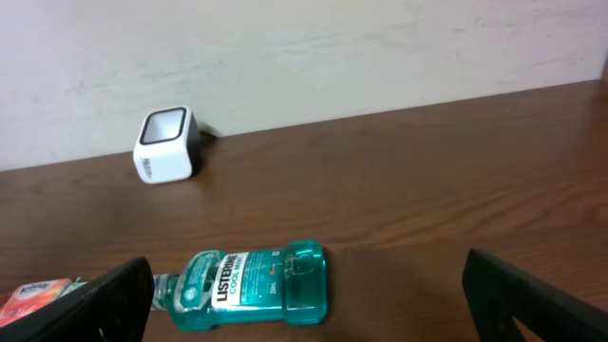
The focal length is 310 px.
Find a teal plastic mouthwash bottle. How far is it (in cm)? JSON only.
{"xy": [262, 285], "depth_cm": 25.1}
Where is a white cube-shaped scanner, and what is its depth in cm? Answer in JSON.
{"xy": [165, 151], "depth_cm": 46.7}
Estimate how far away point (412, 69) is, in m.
0.547
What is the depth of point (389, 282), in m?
0.277
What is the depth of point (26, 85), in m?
0.568
